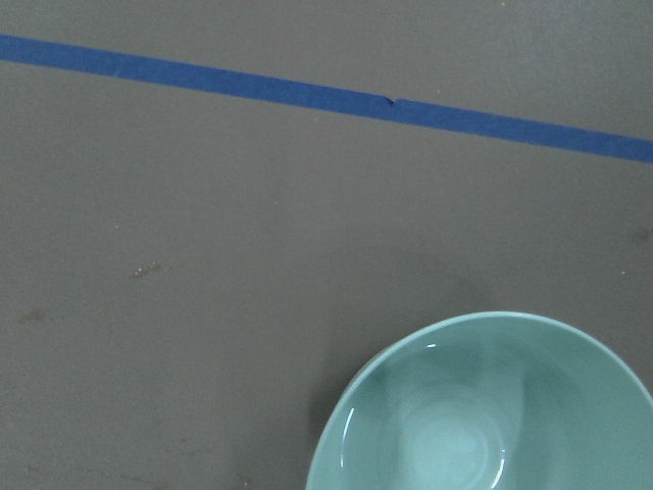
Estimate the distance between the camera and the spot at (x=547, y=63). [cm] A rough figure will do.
It's 20 centimetres away.
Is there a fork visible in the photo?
No, there is no fork visible in the photo.
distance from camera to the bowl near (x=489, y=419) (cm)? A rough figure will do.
Its depth is about 19 centimetres.
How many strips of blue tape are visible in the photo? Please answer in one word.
One
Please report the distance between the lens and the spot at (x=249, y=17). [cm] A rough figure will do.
Somewhere near 19 centimetres.
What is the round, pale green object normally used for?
It is a bowl, which is normally used for holding or serving food.
